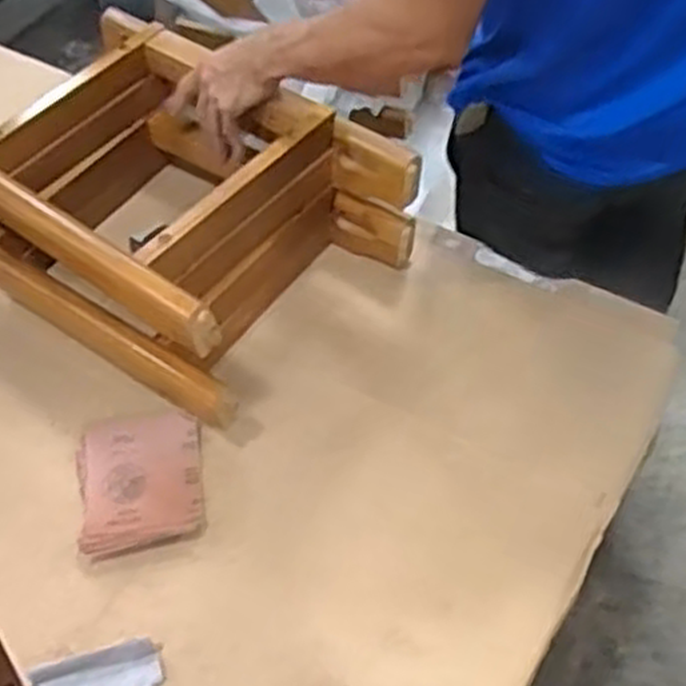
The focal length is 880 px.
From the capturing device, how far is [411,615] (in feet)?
2.617

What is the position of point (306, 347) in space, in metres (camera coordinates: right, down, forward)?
(-0.042, 0.007, 0.995)

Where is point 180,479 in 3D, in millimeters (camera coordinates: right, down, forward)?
(-168, 143, 896)

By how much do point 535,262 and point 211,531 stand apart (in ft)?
1.631

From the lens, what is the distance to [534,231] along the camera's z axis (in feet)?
3.262

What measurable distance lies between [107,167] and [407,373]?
1.496 ft

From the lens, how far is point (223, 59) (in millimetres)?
982

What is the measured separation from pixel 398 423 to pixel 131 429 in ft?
0.931

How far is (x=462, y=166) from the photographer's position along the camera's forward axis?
100.9 centimetres

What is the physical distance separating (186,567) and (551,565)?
0.351 m

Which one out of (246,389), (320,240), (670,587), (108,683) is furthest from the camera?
(670,587)

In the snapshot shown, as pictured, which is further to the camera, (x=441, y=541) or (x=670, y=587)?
(x=670, y=587)

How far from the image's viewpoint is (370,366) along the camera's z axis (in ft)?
3.206

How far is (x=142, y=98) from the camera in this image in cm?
111.3

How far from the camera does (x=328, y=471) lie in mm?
898

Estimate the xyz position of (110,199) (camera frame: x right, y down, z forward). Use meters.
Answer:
(-0.292, -0.177, 1.109)

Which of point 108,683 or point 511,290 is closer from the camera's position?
point 108,683

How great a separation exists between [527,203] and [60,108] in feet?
1.771

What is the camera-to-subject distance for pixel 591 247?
3.303 feet

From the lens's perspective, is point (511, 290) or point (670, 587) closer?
point (511, 290)

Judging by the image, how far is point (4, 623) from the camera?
0.810 metres

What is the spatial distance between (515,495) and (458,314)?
24.4cm

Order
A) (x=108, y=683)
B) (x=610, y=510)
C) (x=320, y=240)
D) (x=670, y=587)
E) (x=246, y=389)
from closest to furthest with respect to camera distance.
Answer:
(x=108, y=683) < (x=610, y=510) < (x=246, y=389) < (x=320, y=240) < (x=670, y=587)
